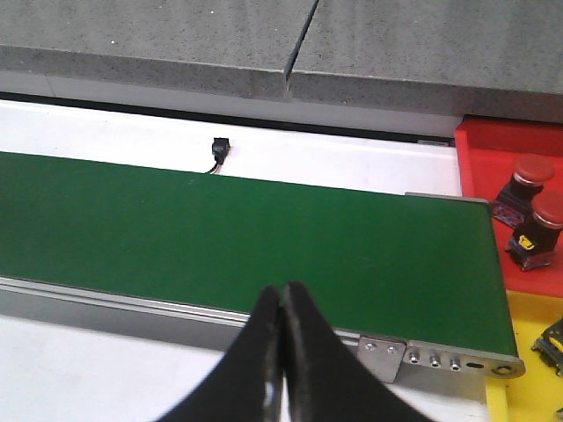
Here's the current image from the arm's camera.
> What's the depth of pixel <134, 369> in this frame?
37.6 centimetres.
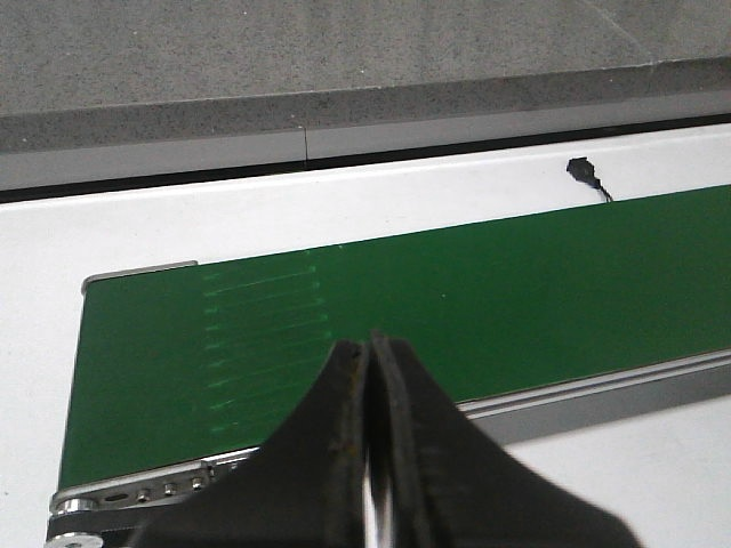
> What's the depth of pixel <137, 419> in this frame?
32.8 centimetres.
